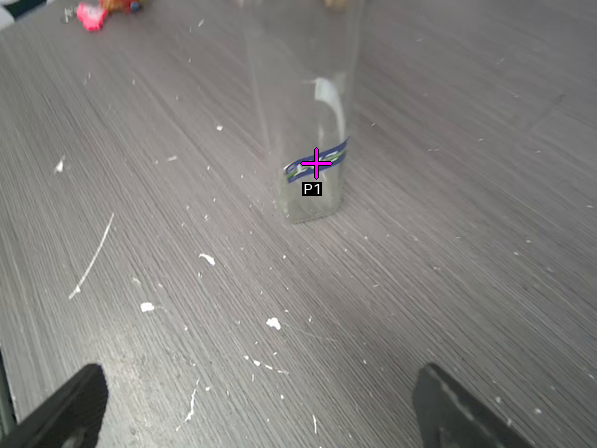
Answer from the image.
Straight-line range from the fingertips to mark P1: 14 centimetres.
